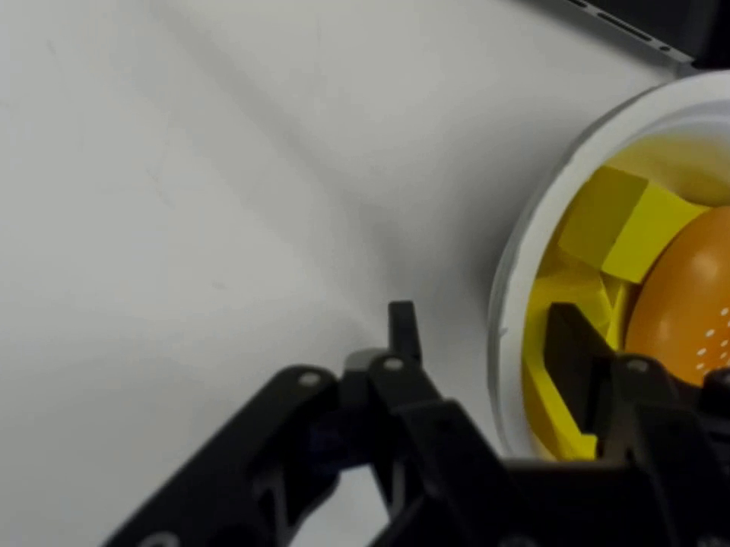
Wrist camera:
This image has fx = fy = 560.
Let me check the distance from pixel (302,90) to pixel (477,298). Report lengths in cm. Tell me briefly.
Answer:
9.4cm
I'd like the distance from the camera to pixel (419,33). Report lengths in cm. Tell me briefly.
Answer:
Approximately 18.5cm.
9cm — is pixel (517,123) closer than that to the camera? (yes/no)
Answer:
no
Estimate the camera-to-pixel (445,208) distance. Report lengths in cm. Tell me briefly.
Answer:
19.6cm.
